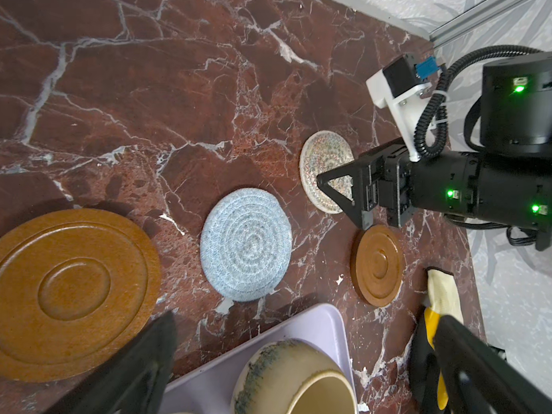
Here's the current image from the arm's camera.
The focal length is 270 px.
Operator: hmm, the amber coaster at 379,259... left of my hand or right? Use a full sentence.
Robot: The side of the gripper that the amber coaster at 379,259 is on is the right.
Operator: Tell me how to nudge the arm so it's aiming right at the tray at 198,394. [inches] Use a full sentence.
Robot: To aim the arm at the tray at 198,394, jog it 3.7 inches to the left and 7.1 inches down.
Operator: How far past the fingertips, in the pointing direction, is the amber coaster at 379,259, in inches? Use a full sentence.
Robot: The approach depth from the fingertips to the amber coaster at 379,259 is about 9.8 inches.
Operator: How far in front of the tool tip does the tray at 198,394 sit along the gripper's pointing direction, ignoring sideways offset, in inches? Use a full sentence.
Robot: Projected onto the approach axis, the distance from the fingertips to the tray at 198,394 comes to 2.9 inches.
